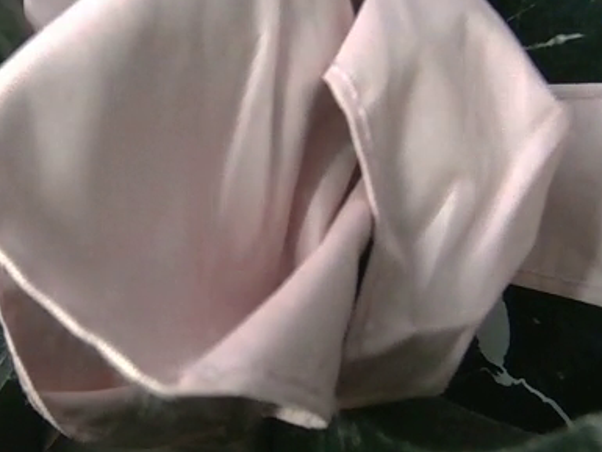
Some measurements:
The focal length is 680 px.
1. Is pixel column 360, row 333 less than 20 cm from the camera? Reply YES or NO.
YES
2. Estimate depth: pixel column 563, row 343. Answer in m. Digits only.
0.106
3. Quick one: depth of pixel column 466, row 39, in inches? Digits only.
3.5
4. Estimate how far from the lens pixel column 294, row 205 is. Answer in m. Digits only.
0.087
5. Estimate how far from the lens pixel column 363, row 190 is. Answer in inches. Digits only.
3.4
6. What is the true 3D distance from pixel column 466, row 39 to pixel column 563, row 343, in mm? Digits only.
47
